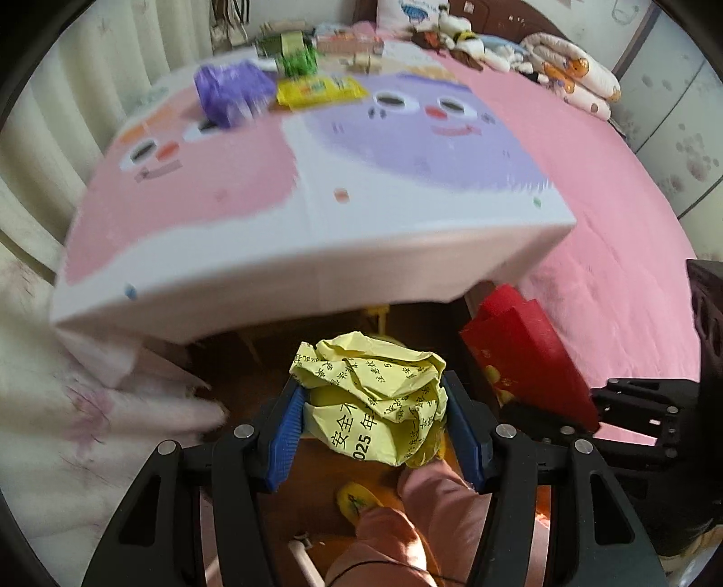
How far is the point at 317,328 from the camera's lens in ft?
2.844

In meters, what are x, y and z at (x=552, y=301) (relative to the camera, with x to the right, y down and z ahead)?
(0.330, -0.010, 0.428)

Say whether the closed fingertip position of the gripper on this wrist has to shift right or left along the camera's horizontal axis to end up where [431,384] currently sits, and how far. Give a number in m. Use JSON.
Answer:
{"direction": "right", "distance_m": 0.024}

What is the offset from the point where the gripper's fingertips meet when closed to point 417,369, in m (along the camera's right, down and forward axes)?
(0.019, -0.011, -0.023)

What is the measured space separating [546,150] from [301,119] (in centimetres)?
73.3

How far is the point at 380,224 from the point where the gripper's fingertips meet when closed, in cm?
15.2

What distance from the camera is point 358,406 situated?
9.8cm

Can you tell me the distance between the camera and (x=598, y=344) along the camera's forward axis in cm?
39.4

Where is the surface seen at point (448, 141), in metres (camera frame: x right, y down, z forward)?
(0.099, -0.206, 0.295)

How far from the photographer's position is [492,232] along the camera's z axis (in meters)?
0.274

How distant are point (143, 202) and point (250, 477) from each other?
1.052 feet

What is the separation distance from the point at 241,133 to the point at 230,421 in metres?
0.766

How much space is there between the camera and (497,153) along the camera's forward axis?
0.987 ft

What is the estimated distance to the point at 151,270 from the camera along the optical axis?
7.84 inches

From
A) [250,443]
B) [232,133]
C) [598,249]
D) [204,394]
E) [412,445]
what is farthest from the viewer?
[204,394]

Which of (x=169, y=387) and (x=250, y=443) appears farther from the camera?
(x=169, y=387)

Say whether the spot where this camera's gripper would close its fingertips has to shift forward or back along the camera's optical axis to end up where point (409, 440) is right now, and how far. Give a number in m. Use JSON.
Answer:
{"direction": "back", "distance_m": 0.037}

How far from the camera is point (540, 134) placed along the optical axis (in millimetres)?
648

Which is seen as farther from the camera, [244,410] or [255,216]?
[244,410]

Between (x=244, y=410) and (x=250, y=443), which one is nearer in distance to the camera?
(x=250, y=443)

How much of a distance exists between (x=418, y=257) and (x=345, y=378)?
0.210m

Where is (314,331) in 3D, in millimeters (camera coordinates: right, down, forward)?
(-170, 75, 864)

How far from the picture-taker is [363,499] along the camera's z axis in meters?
0.631

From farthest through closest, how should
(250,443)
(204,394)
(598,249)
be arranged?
(204,394) → (598,249) → (250,443)

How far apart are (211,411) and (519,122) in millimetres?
1260

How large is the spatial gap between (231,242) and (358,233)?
0.362 feet

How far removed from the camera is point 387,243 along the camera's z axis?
0.823ft
